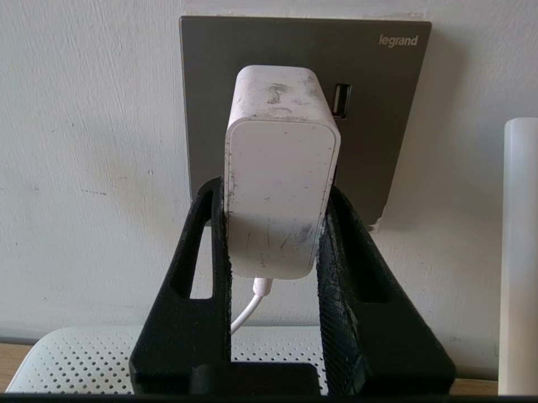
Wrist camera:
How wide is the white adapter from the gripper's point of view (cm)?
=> 3.1 centimetres
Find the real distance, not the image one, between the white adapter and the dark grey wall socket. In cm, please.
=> 6.8 centimetres
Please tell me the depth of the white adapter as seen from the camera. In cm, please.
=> 10.9 centimetres
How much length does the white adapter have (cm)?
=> 7.5 centimetres
